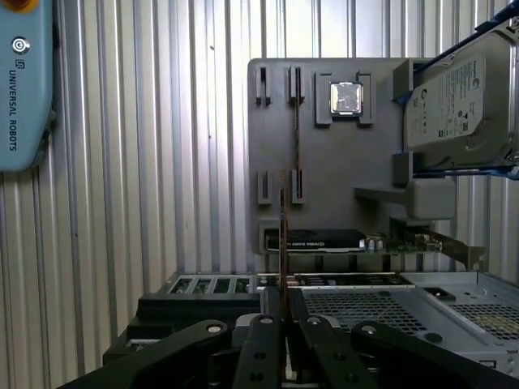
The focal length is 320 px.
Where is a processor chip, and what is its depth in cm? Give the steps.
Position in the image: (346, 97)
Edge pixels: (346, 82), (346, 117)
Size in the image = 117 - 82 = 35 px
True size: about 3.7 cm
Depth = focal length * true size / size in the image = 320 * 3.7 / 35 = 33.8 cm
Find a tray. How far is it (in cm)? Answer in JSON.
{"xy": [324, 162], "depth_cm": 35.5}
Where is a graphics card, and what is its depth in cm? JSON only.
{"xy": [324, 240], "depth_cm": 28.9}
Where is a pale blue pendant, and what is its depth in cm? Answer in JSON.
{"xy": [24, 81], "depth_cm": 31.4}
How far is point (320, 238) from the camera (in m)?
0.29
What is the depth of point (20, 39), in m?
0.31
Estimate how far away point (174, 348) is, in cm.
9.3
